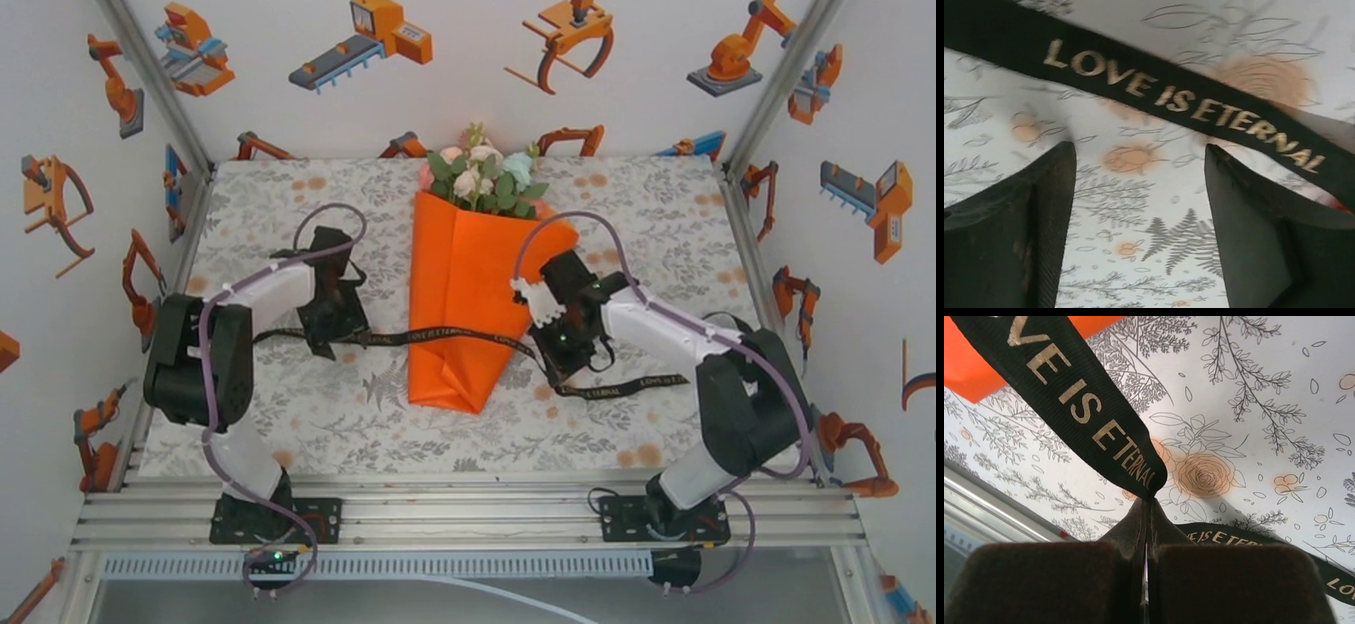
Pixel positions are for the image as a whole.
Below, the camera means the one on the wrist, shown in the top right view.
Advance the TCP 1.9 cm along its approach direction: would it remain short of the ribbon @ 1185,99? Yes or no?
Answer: No
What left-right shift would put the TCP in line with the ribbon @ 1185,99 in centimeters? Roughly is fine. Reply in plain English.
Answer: With respect to the gripper tips, the lateral displacement of the ribbon @ 1185,99 is 2 cm to the right.
